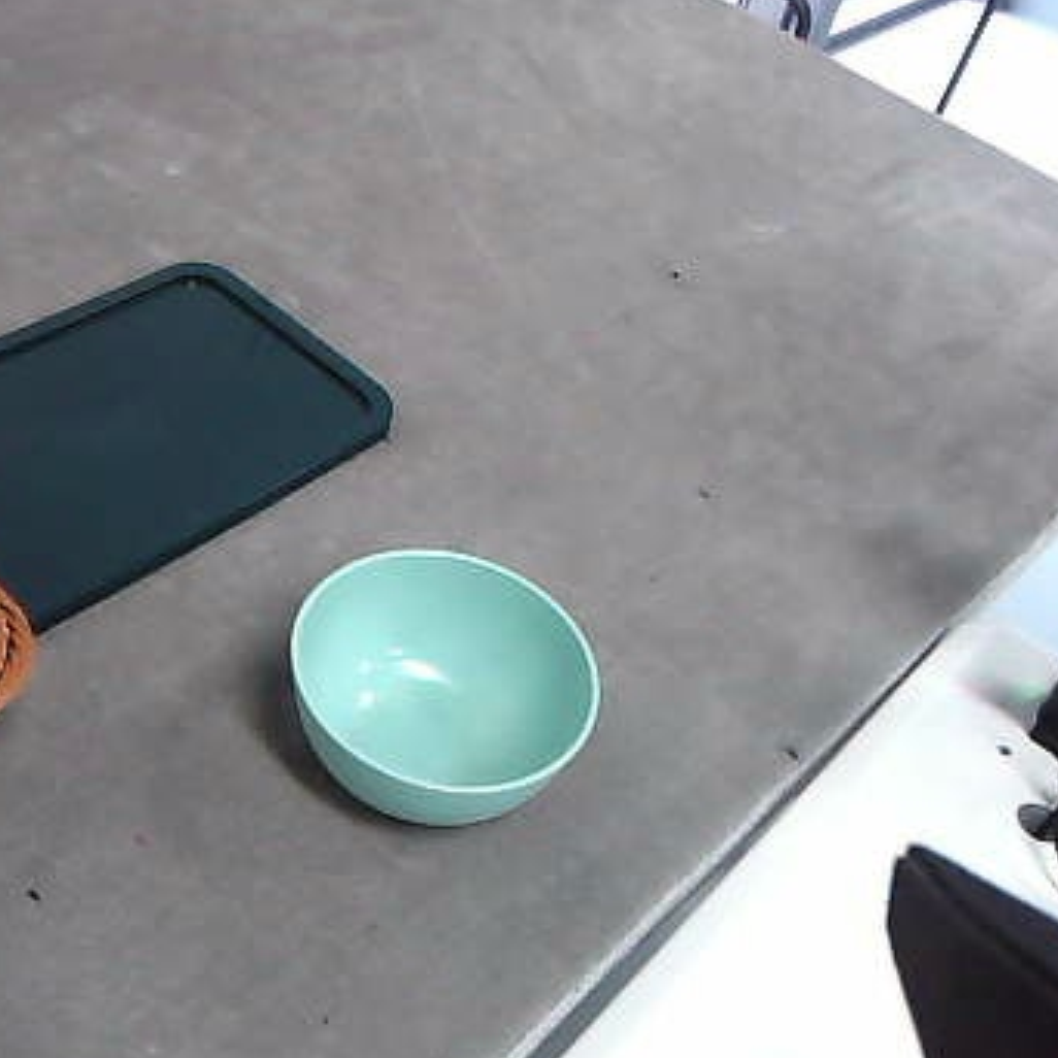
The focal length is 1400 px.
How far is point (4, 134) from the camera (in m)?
0.846
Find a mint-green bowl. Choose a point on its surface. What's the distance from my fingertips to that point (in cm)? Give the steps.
Where the fingertips would meet: at (387, 892), depth ≈ 12.3 cm
Mint-green bowl: at (447, 675), depth ≈ 59.5 cm
Ahead = object depth − fingertip depth = 59.5 − 12.3 = 47.2 cm
Right of the fingertips ≈ 2.9 cm
Down from the fingertips ≈ 2.2 cm
Straight-line distance = √(ahead² + right² + down²) = √(47.2² + 2.9² + 2.2²) = 47.3 cm
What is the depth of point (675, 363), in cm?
79.9
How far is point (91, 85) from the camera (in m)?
0.905
